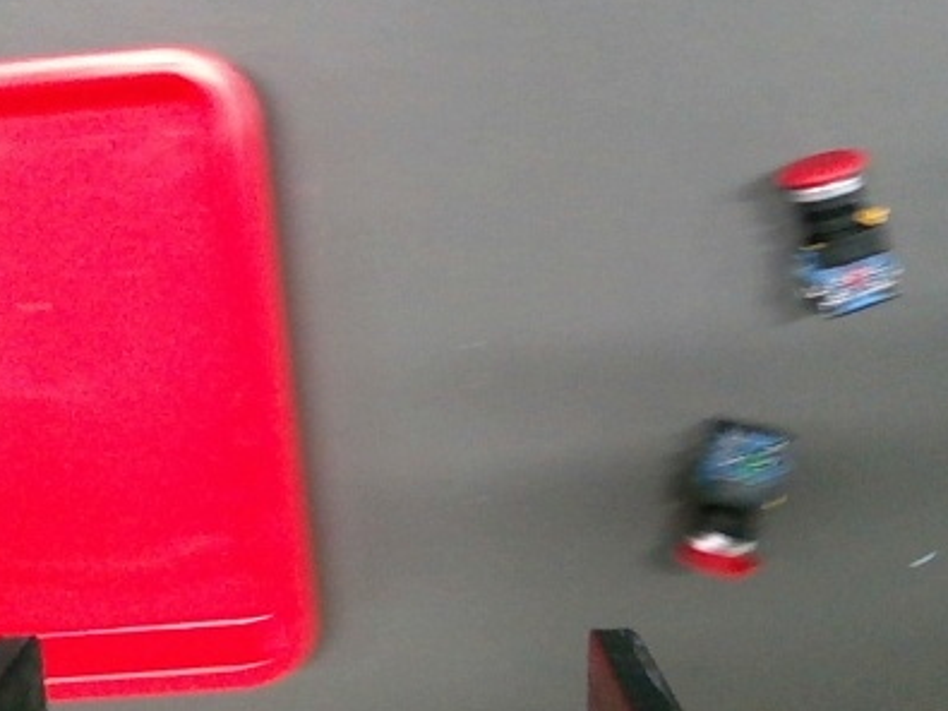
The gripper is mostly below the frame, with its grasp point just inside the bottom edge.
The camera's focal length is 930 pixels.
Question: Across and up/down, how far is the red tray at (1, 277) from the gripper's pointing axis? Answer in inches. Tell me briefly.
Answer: You'd move 7.3 in to the left and 2.7 in up.

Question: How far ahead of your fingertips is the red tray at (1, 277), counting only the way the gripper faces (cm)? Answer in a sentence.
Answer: The forward offset of the red tray at (1, 277) from the gripper's fingertips along the gripper's pointing direction is 31.8 cm.

